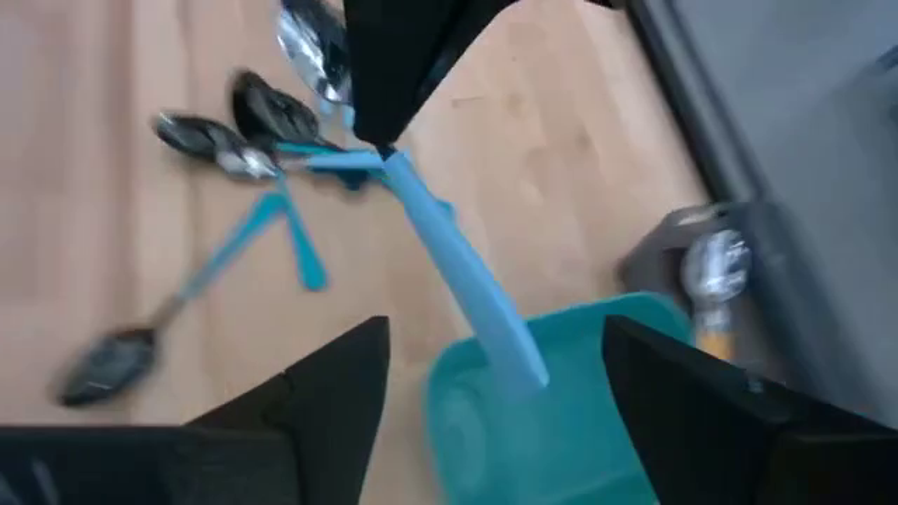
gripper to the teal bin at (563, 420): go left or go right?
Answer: Hmm, right.
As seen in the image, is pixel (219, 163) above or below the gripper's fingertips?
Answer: In the image, pixel (219, 163) is above the gripper's fingertips.
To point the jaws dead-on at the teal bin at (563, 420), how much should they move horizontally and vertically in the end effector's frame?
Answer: The gripper should go 8 cm to the right and 20 cm down.
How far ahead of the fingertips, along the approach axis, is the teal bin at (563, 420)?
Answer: The teal bin at (563, 420) is 20 cm ahead.
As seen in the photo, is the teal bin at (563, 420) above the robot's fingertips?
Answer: No.
